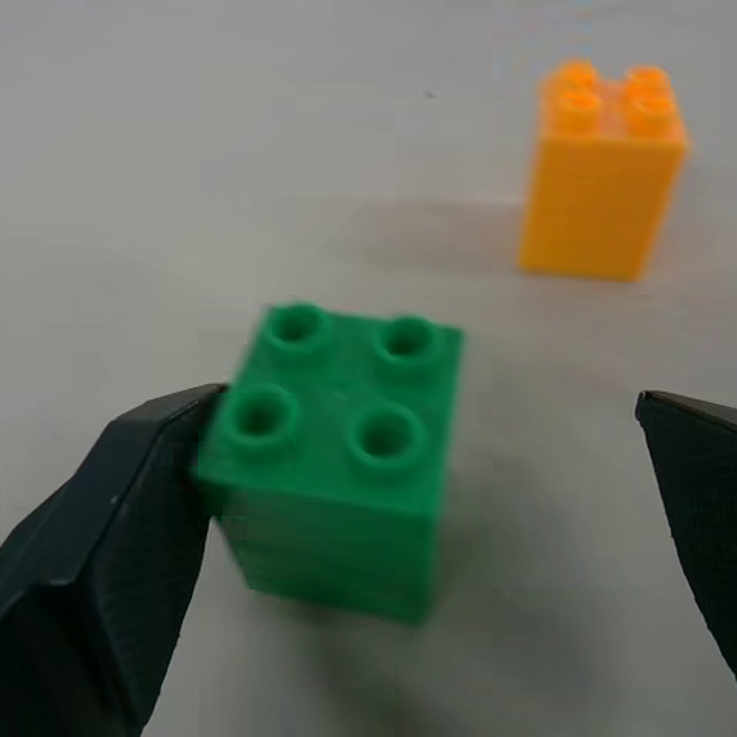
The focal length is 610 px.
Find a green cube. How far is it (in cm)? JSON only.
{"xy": [341, 453], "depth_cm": 7.9}
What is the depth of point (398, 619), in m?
0.097
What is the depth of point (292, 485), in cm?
7.7
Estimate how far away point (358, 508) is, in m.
0.076
